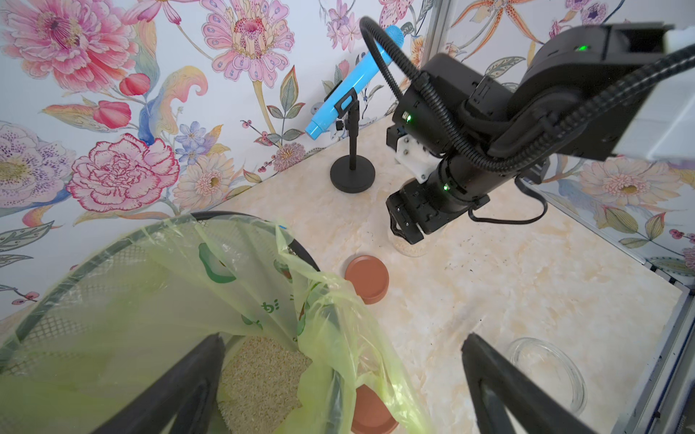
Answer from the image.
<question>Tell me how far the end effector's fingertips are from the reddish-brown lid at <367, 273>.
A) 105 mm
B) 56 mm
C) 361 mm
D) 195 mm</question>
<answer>C</answer>
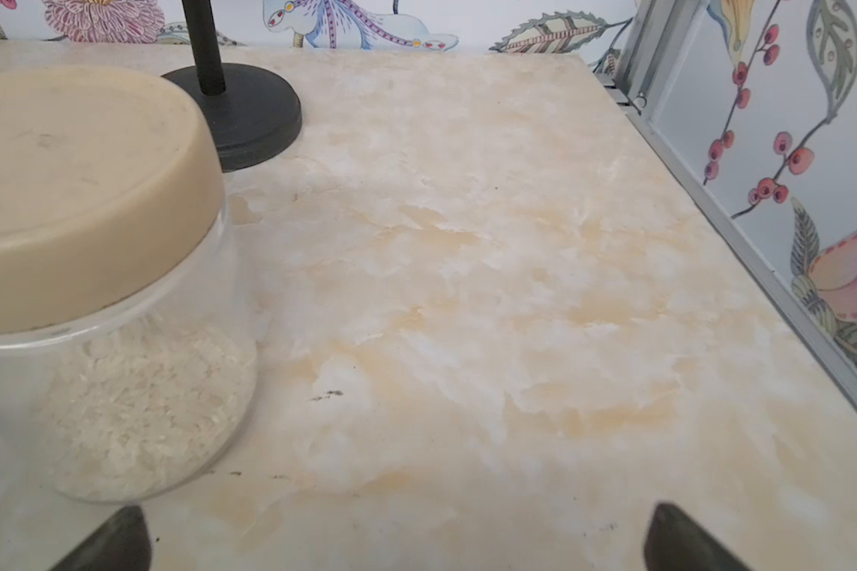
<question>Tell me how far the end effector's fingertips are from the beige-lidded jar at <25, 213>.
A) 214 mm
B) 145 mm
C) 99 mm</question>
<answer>C</answer>
